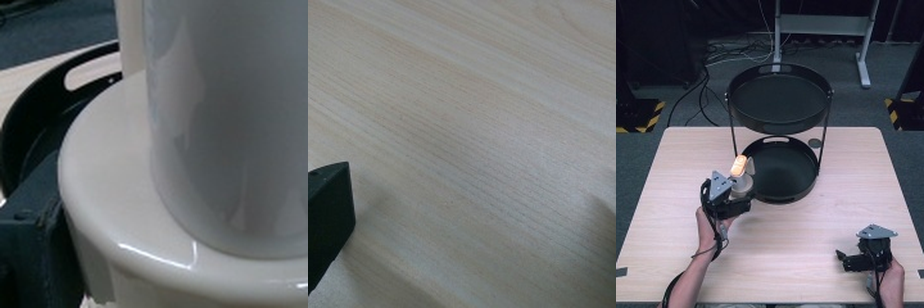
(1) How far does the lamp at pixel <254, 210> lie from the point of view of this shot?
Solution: roughly 0.056 m
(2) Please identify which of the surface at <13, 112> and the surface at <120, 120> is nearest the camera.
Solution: the surface at <120, 120>
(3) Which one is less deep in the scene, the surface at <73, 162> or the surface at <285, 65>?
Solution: the surface at <285, 65>
